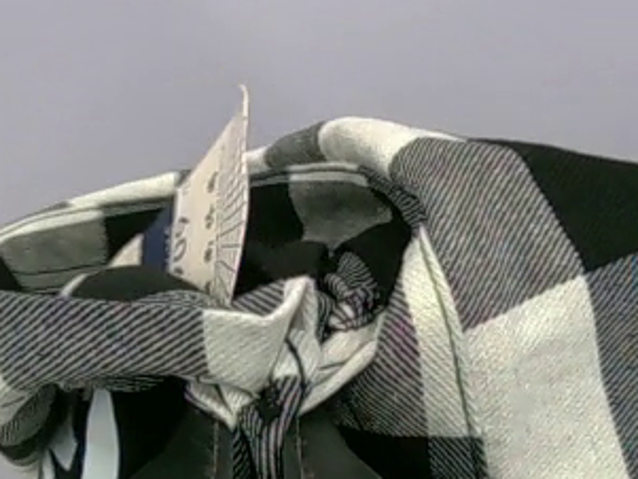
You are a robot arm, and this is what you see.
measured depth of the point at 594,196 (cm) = 12.7
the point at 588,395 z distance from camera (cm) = 12.0
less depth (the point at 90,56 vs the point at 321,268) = point at 321,268
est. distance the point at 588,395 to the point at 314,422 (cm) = 4.0
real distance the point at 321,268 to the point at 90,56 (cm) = 30.5
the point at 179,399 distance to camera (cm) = 12.3
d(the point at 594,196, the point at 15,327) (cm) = 8.7
